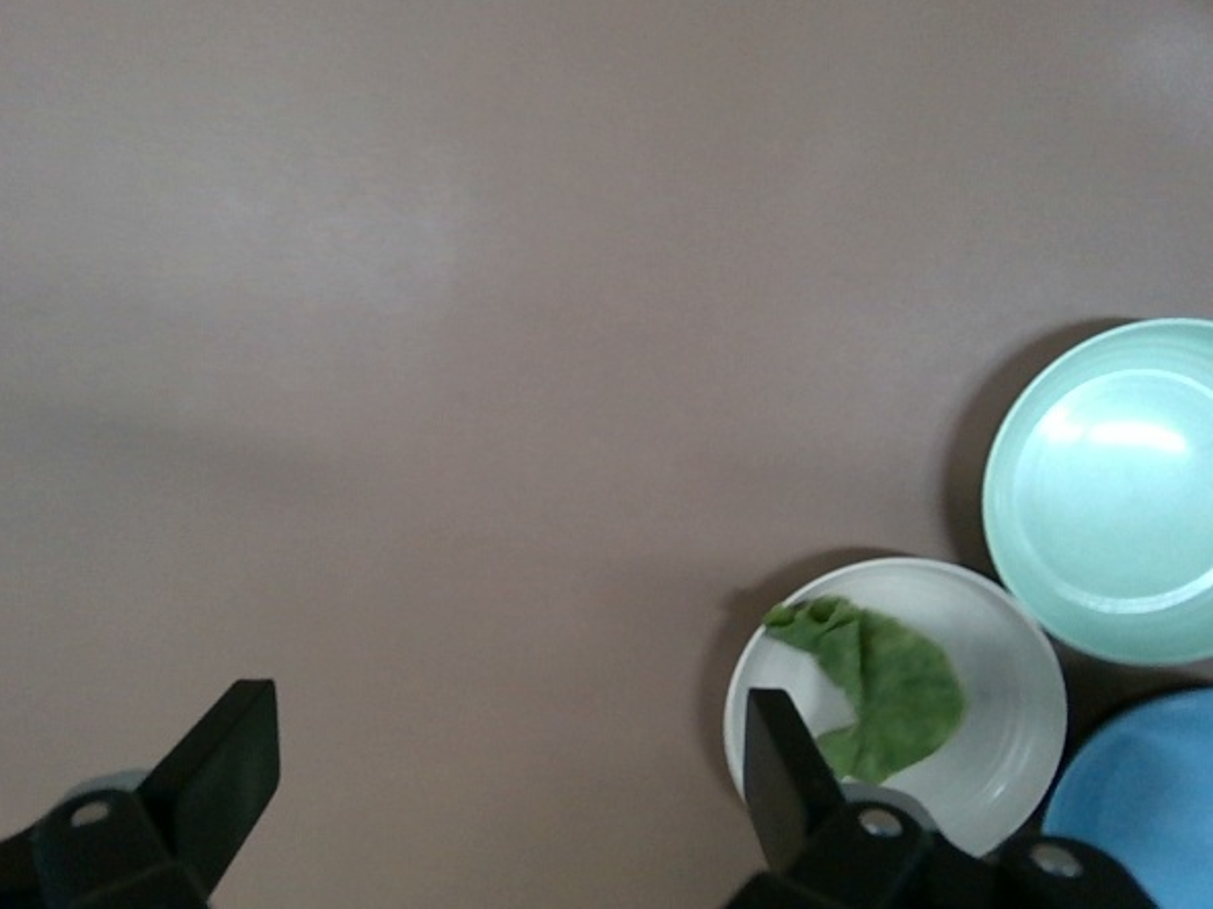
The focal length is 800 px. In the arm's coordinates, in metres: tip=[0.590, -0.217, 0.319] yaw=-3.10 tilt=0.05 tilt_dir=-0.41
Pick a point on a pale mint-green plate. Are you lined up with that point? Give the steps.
Pale mint-green plate: pixel (1101, 456)
Where the gripper would land: (569, 490)
Gap right in the image ≈ 0.309 m
Gap up in the image ≈ 0.017 m
Image right, in the arm's axes = (cos(yaw), sin(yaw)) = (cos(-3.10), sin(-3.10)) = (-0.999, -0.042)
Image up, in the arm's axes = (-sin(yaw), cos(yaw)) = (0.042, -0.999)
Move = gap right * image right + gap up * image up = 0.309 * (-0.999, -0.042) + 0.017 * (0.042, -0.999) = (-0.308, -0.030) m
New position = tip + move = (0.590, -0.217) + (-0.308, -0.030) = (0.282, -0.247) m
Length of the move = sqrt((-0.308)^2 + (-0.030)^2) = 0.309 m
Lined up (within 0.02 m)? 0.309 >= 0.02, so no
